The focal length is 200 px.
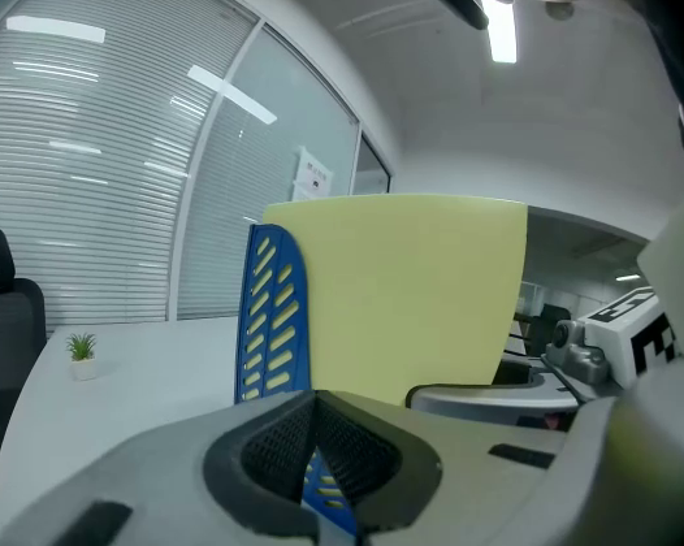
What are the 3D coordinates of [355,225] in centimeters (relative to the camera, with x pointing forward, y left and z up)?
(15.5, -1.1, 3.8)

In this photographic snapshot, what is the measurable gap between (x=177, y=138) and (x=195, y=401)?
112.7cm

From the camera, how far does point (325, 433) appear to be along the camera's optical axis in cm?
8.4

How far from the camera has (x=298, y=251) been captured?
17.3 centimetres

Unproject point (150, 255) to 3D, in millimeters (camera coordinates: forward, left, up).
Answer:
(504, 669, 81)

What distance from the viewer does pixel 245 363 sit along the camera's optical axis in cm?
20.8

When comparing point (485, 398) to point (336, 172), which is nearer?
point (485, 398)

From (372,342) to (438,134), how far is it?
3.17 m

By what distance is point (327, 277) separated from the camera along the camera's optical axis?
6.41 inches

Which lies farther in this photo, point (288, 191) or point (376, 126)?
point (376, 126)

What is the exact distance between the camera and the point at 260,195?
88.5 centimetres

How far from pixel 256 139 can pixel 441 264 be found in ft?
3.45

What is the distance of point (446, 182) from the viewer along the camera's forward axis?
2.24 m

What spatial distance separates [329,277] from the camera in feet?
0.53

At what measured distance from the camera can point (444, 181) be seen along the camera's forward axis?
88.86 inches

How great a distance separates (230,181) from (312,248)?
0.83m

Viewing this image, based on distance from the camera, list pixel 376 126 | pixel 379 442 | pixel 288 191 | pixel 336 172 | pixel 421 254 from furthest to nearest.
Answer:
1. pixel 376 126
2. pixel 336 172
3. pixel 288 191
4. pixel 421 254
5. pixel 379 442

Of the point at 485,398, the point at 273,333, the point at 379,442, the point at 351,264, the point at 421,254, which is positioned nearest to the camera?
the point at 379,442

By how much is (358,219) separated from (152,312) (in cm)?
81.5

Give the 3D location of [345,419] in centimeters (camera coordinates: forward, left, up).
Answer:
(7.3, -0.3, -6.5)

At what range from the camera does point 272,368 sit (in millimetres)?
180

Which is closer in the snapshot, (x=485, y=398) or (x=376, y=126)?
(x=485, y=398)

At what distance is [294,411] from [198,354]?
2.845 ft
